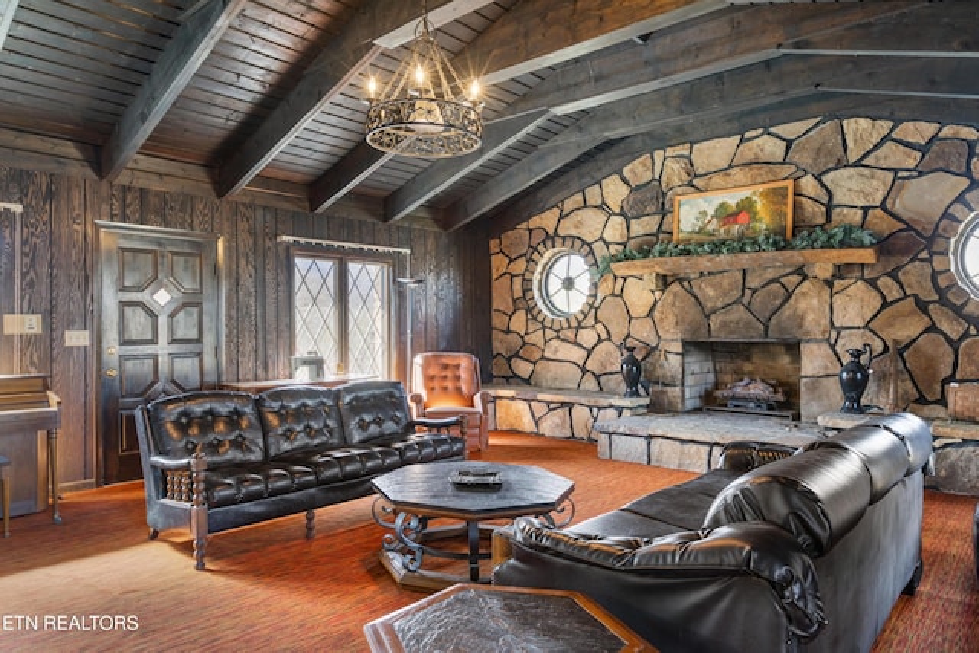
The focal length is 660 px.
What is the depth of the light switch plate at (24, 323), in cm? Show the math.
Opposite edges: (2, 324), (42, 324)
True size ≈ 28.9 cm
Size in pixels = 42 − 2 = 40 px
Depth = focal length × true size ÷ size in pixels = 660 × 28.9 ÷ 40 = 476.9 cm
